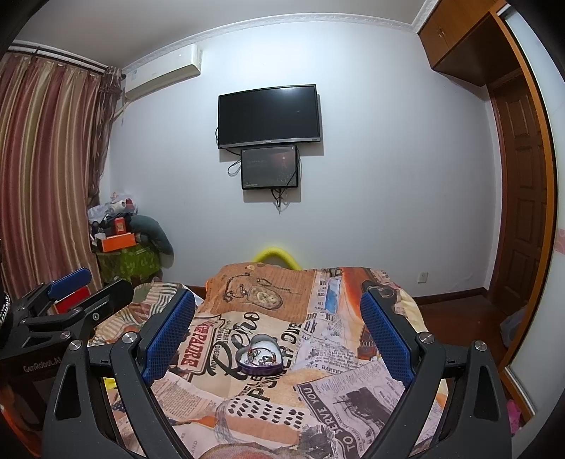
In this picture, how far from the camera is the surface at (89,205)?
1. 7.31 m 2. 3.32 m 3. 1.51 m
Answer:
3. 1.51 m
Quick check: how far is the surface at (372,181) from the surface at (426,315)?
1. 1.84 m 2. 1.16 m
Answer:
2. 1.16 m
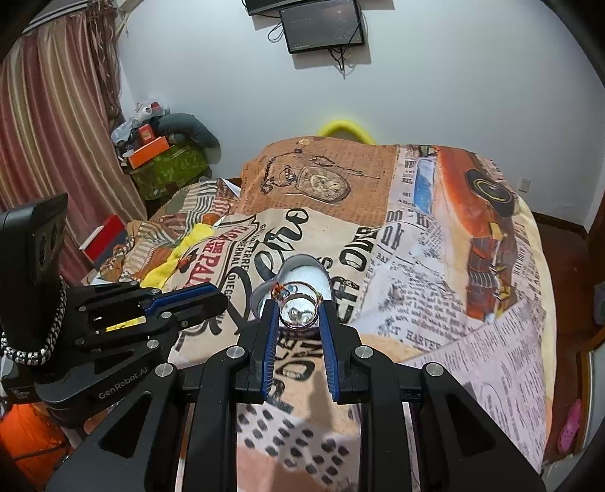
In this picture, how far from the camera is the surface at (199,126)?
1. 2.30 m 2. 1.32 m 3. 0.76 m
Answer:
2. 1.32 m
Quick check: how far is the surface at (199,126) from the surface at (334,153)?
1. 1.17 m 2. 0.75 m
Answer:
1. 1.17 m
